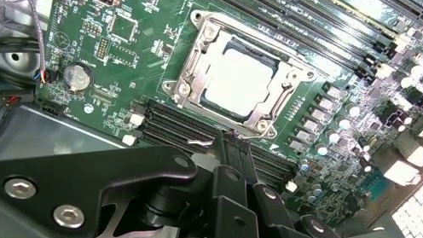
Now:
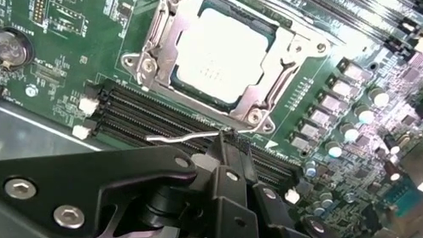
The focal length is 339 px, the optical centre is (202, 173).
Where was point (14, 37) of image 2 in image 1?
[82, 69]
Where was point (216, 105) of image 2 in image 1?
[232, 117]
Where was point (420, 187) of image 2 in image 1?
[385, 174]
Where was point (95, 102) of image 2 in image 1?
[142, 117]
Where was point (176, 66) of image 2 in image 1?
[205, 89]
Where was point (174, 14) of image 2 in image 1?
[205, 52]
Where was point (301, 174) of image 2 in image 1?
[297, 169]
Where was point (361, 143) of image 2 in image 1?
[341, 144]
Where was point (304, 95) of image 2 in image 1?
[298, 109]
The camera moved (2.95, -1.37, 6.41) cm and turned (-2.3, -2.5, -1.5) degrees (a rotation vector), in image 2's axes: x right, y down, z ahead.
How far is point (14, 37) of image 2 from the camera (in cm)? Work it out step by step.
In image 1: (82, 69)
Lens distortion: small
Without the rotation = (82, 69) rotated by (2.3, 2.5, 1.5) degrees = (100, 53)
Disparity in x = 100 - 14 = 86 px
Pixels from centre = 100 - 202 = -102 px
Depth = (focal length * move right - pixels from centre * move ahead) / disparity = (339 * 2.95 - (-102) * 6.41) / 86 = (1000.05 - (-653.82)) / 86 = 1653.87 / 86 = 19.2 cm
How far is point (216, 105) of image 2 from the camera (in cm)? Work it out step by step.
In image 1: (232, 117)
Lens distortion: small
Without the rotation = (232, 117) rotated by (2.3, 2.5, 1.5) degrees = (249, 104)
Disparity in x = 249 - 216 = 33 px
Pixels from centre = 249 - 202 = 47 px
Depth = (focal length * move right - pixels from centre * move ahead) / disparity = (339 * 2.95 - 47 * 6.41) / 33 = (1000.05 - 301.27) / 33 = 698.78 / 33 = 21.2 cm
